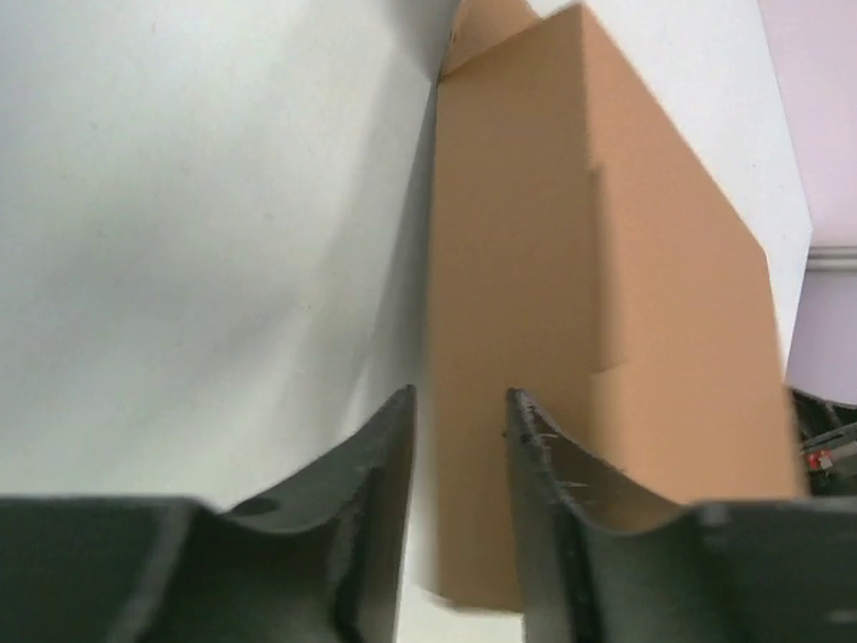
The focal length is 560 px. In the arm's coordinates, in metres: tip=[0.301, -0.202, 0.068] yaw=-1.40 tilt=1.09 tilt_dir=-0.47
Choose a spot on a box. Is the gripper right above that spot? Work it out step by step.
Box: pixel (597, 284)
Spot straight below the gripper: (325, 379)
Error right in the image ~ 0.034 m
Error up in the image ~ 0.031 m
Image right, in the arm's axes = (cos(yaw), sin(yaw)) = (cos(-1.40), sin(-1.40)) = (0.170, -0.985)
Image up, in the arm's axes = (-sin(yaw), cos(yaw)) = (0.985, 0.170)
Move = error right * image right + error up * image up = 0.034 * (0.170, -0.985) + 0.031 * (0.985, 0.170) = (0.036, -0.028) m
New position = tip + move = (0.301, -0.202) + (0.036, -0.028) = (0.337, -0.230) m
Distance to move = sqrt(0.036**2 + (-0.028)**2) = 0.046 m
Lined up (within 0.02 m)? 0.046 >= 0.02, so no
